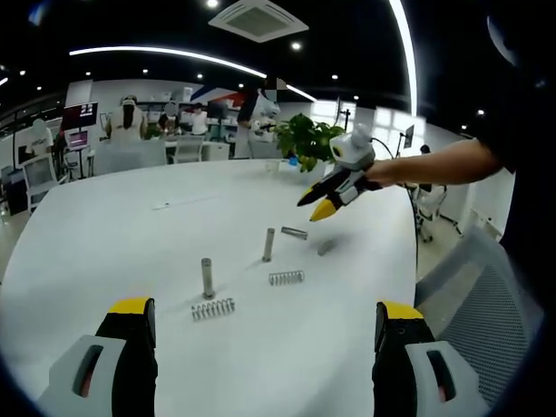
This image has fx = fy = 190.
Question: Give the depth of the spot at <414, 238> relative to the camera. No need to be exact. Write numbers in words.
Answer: Four hundred seventy-three millimetres

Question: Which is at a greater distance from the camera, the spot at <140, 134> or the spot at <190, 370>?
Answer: The spot at <140, 134>

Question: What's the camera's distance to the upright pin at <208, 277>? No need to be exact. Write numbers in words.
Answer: Two hundred one millimetres

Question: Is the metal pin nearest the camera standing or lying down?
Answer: Standing upright

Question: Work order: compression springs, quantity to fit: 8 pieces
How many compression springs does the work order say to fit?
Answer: The work order says to fit 8 pieces.

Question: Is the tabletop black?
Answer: No, it's white.

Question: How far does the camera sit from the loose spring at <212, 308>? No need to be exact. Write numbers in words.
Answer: One hundred ninety-one millimetres

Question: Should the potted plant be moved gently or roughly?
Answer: Gently

